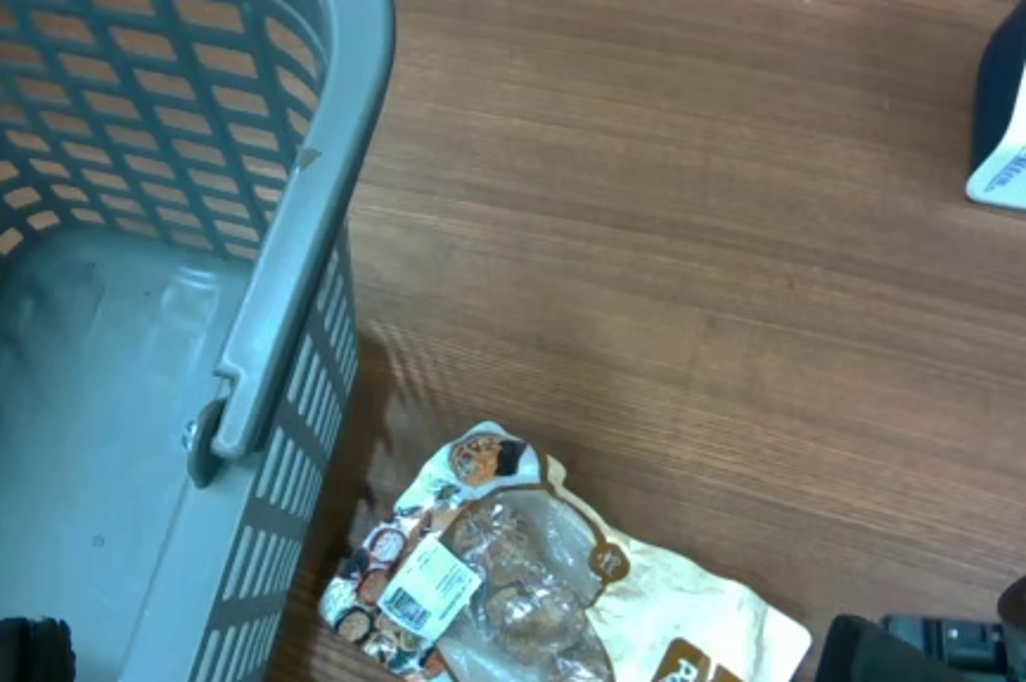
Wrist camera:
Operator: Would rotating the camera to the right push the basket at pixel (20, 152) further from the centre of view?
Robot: yes
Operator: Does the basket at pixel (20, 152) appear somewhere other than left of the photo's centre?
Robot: no
